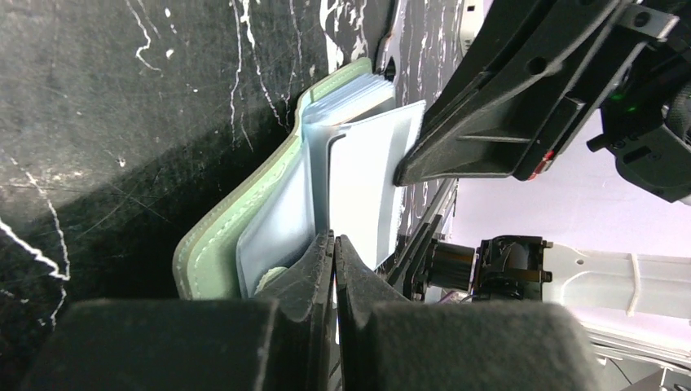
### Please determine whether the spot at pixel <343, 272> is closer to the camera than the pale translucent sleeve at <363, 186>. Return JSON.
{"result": true}

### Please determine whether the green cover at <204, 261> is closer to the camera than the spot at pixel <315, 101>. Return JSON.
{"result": true}

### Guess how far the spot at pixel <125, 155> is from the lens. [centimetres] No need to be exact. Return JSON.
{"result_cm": 8}

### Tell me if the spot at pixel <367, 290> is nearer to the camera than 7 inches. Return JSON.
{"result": true}

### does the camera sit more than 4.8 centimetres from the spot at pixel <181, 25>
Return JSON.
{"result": true}

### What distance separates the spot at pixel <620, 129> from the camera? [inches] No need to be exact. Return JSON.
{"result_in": 8}

